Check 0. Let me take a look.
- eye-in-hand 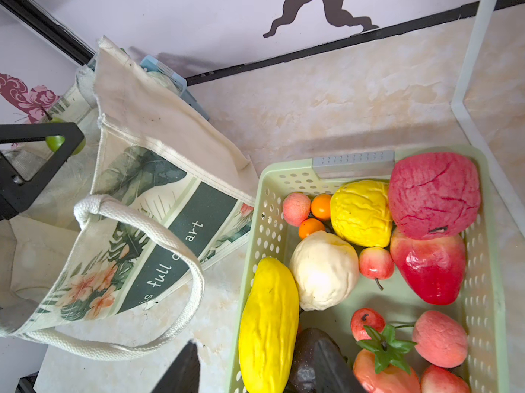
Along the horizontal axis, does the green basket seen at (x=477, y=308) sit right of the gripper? Yes
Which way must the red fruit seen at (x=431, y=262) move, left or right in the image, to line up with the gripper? Left
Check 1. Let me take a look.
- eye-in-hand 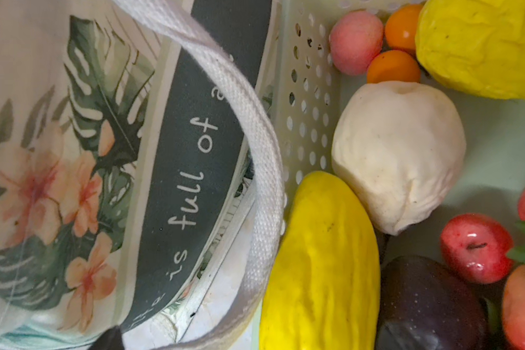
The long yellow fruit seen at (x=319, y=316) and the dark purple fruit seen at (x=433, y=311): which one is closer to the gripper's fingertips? The long yellow fruit
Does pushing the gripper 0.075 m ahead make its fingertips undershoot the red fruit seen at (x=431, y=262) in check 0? Yes
